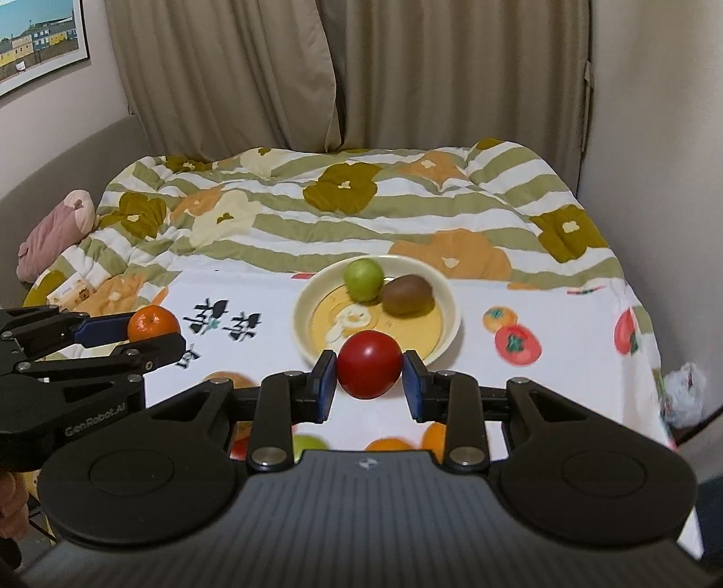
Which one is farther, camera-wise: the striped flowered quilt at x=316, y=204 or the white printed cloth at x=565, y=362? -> the striped flowered quilt
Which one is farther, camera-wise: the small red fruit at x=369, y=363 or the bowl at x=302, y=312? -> the bowl
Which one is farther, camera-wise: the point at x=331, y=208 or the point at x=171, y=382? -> the point at x=331, y=208
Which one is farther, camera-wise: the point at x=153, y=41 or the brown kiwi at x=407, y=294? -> the point at x=153, y=41
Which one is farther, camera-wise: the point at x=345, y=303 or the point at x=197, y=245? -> the point at x=197, y=245
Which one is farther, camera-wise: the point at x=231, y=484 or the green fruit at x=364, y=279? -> the green fruit at x=364, y=279
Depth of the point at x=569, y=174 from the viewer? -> 123.1 cm
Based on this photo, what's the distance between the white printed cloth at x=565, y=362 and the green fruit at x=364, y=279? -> 26.8 cm
